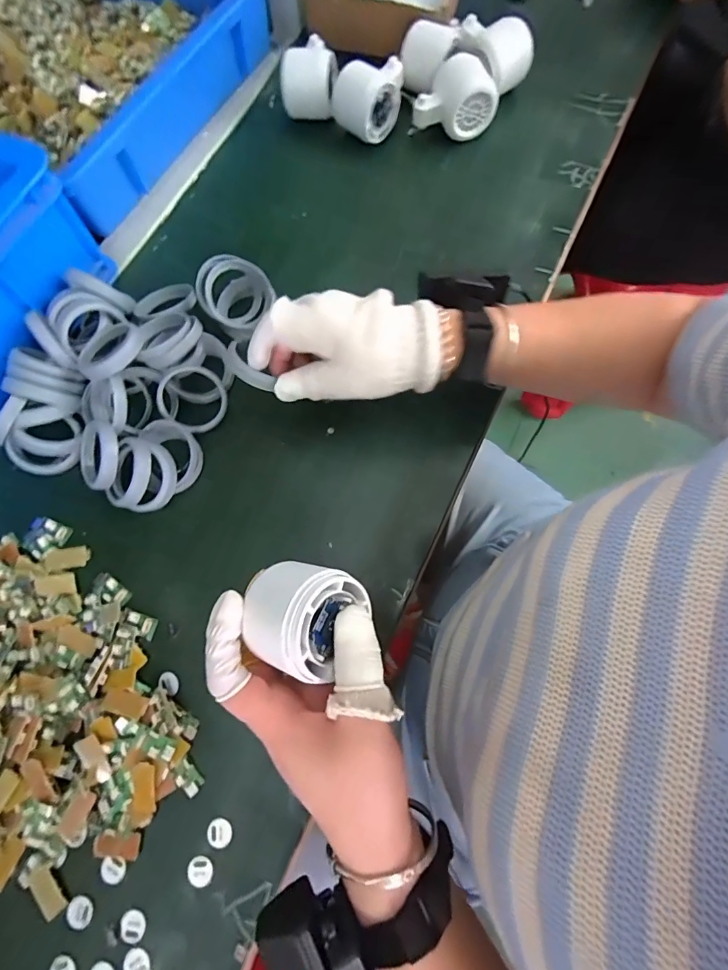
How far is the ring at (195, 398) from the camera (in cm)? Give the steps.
Edges: (156, 399), (228, 399)
Actual size ≈ 6.4 cm
Size in the image = 228 - 156 = 72 px
Focal length ≈ 450 px
Depth = focal length * actual size / size in the image = 450 * 6.4 / 72 = 40.0 cm
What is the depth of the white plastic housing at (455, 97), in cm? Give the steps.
Edges: (457, 53), (457, 142)
Actual size ≈ 9.6 cm
Size in the image = 142 - 53 = 89 px
Depth = focal length * actual size / size in the image = 450 * 9.6 / 89 = 48.5 cm
